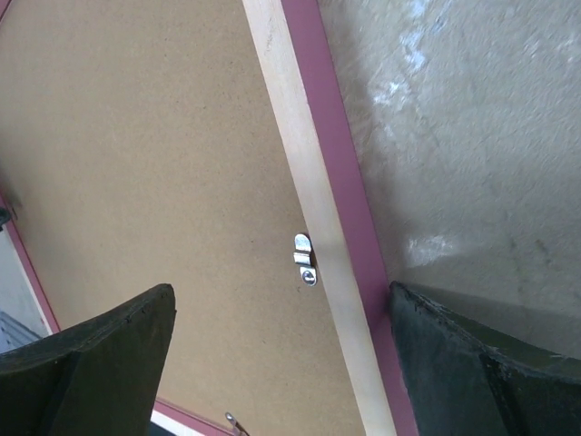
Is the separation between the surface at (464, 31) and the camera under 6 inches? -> yes
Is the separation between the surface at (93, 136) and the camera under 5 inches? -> no
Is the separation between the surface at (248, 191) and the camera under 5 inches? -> no
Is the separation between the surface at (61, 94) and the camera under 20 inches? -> yes
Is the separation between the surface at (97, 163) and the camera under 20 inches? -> yes
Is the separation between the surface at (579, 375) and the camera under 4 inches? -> yes
